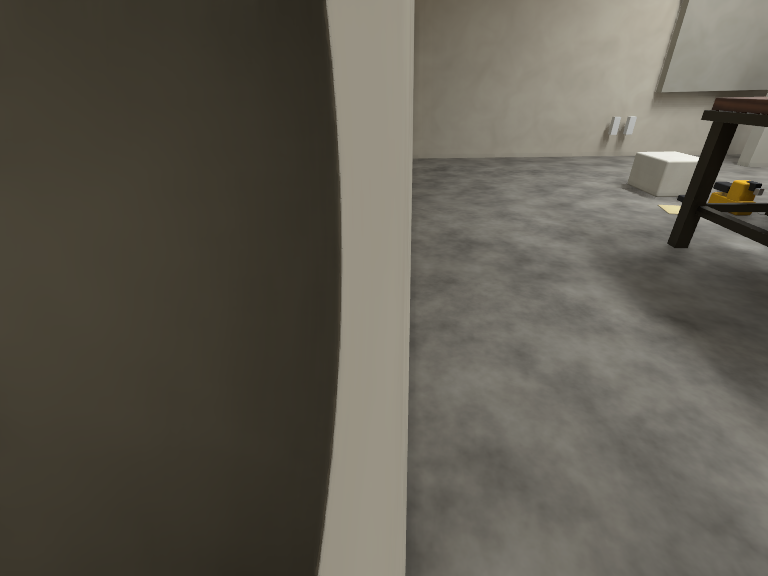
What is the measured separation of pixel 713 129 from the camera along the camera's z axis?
2.001m

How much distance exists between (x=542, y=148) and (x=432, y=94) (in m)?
1.766

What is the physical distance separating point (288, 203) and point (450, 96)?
5448mm

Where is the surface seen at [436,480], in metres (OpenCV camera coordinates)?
(0.141, 0.518, 0.973)

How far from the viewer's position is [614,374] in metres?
1.310

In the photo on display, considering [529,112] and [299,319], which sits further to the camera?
[529,112]

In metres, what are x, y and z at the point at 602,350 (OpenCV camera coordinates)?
(0.863, 0.247, 1.429)

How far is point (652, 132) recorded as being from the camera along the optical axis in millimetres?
5035

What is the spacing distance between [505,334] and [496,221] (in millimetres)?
1512

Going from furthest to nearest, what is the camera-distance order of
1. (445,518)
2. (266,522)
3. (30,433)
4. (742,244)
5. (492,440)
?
(742,244) → (492,440) → (445,518) → (266,522) → (30,433)

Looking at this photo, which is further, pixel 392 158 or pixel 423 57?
pixel 423 57

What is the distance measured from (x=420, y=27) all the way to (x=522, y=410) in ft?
16.763

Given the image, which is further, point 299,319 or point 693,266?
point 693,266

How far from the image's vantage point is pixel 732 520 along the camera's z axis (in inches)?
34.13

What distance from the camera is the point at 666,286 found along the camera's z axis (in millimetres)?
1862

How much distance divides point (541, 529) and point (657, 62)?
602.2 centimetres

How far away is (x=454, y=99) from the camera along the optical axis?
5014mm

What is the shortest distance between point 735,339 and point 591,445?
954 millimetres

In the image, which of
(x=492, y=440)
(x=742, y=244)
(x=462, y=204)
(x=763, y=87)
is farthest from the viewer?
(x=763, y=87)

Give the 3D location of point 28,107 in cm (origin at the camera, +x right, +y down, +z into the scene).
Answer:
(-9.6, -4.9, 9.8)

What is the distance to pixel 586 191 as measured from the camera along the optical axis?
11.603 feet

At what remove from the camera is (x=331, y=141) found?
46.2 cm

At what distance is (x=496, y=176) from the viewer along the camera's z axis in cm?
421.8
